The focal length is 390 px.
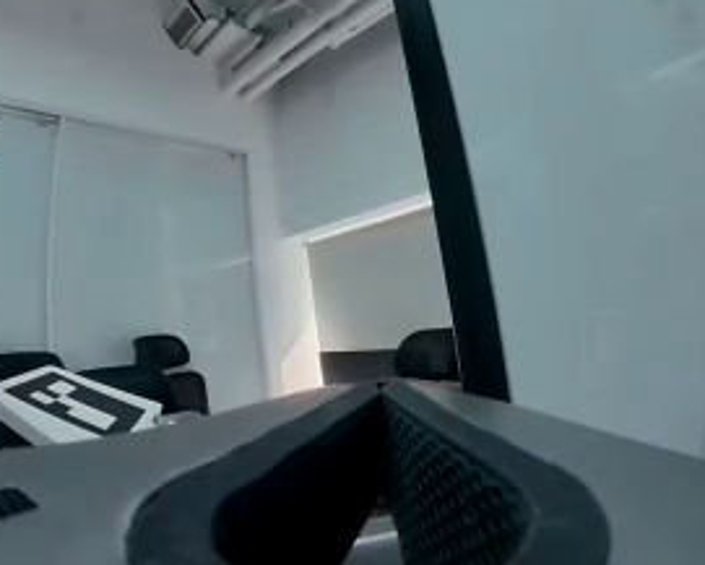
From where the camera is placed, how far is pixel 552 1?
113mm

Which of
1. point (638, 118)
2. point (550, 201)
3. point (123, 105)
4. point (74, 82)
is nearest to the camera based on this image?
point (638, 118)

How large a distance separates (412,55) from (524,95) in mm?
64

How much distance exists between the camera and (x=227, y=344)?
236.6 centimetres

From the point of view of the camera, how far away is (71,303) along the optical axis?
1742 millimetres

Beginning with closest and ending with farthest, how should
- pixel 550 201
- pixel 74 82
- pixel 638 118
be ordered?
pixel 638 118 < pixel 550 201 < pixel 74 82

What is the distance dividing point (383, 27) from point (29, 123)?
203.6 cm

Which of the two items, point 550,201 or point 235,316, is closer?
point 550,201

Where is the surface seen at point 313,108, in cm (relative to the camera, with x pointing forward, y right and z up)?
(243.5, -27.4, 114.6)

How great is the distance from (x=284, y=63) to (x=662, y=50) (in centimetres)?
253.4

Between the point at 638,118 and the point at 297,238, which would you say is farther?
the point at 297,238

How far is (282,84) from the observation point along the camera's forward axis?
2.605 m

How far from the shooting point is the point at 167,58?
84.06 inches

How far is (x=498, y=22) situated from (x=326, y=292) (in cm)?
248.8

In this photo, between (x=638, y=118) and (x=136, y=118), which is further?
(x=136, y=118)

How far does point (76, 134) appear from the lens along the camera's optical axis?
5.777 ft

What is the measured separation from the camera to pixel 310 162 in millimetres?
2486

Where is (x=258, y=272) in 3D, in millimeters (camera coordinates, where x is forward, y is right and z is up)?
(2543, -603, 58)

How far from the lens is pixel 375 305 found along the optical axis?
235.3 cm

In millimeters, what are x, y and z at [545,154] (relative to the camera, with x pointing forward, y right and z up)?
(127, 70, 44)

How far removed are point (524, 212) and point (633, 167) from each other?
42 millimetres

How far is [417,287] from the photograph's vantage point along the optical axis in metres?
2.154

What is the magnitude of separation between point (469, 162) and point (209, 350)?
2.343m
